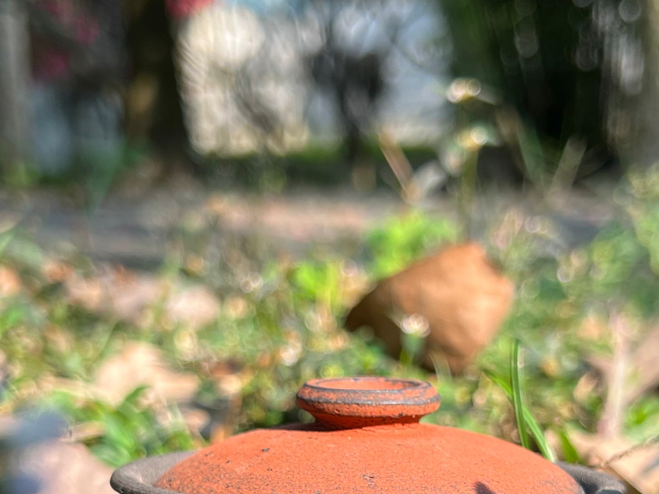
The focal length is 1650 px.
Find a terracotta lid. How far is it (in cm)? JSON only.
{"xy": [370, 465], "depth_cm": 32.7}
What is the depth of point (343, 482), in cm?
32.1
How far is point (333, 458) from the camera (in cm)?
33.0
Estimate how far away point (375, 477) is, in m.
0.323
